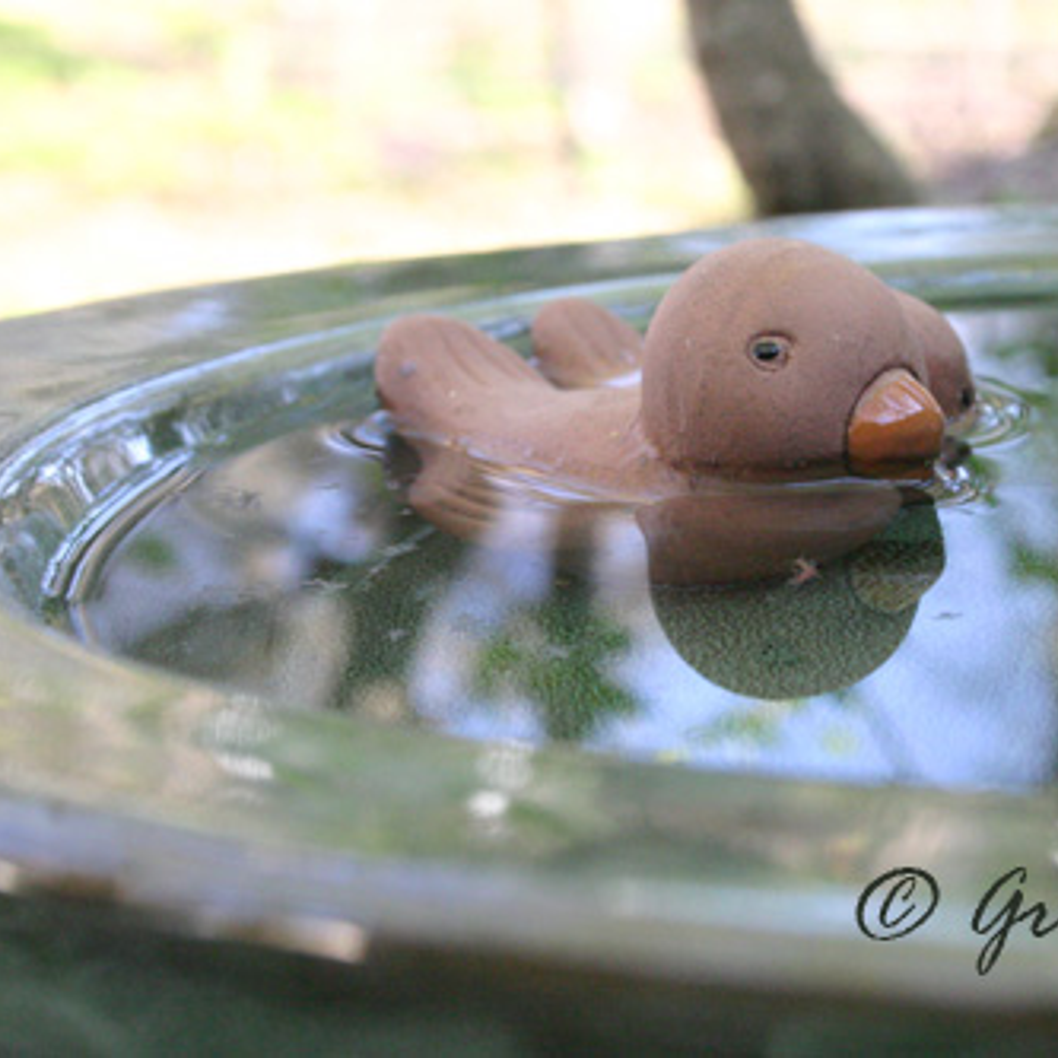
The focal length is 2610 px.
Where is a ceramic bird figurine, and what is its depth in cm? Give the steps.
Position in the image: (700, 379)
Edges: (382, 398), (961, 366)
Size in the image = √((961 − 382)² + (398 − 366)²) = 580 px
Real size ≈ 9.5 cm
Distance from the camera = focal length × real size ÷ size in the image = 2610 × 9.5 ÷ 580 = 42.8 cm
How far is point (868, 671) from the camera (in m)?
0.35
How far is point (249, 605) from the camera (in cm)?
39.0
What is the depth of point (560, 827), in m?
0.28
